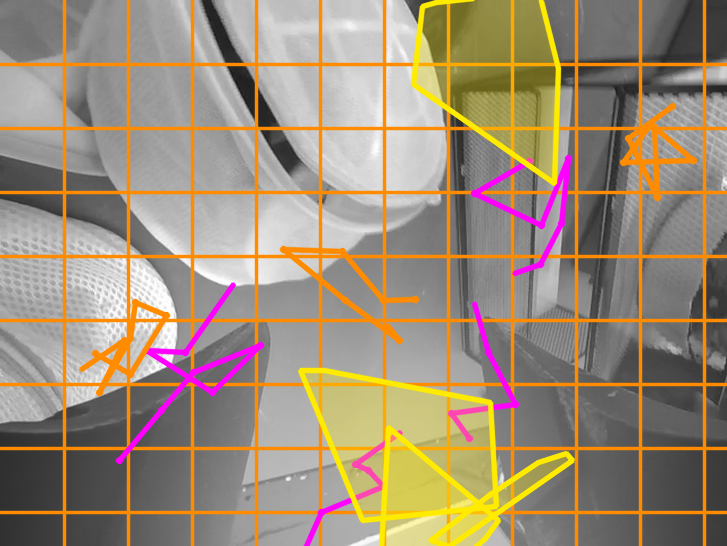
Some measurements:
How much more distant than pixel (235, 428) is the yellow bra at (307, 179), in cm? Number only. 8.6
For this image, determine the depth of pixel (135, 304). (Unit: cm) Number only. 29.2
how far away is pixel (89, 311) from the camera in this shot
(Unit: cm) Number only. 27.0
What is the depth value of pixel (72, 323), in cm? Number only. 26.1
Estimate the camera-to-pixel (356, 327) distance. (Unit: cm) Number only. 42.1
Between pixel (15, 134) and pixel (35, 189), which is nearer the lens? pixel (15, 134)
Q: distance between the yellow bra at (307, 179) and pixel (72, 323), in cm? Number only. 17.5
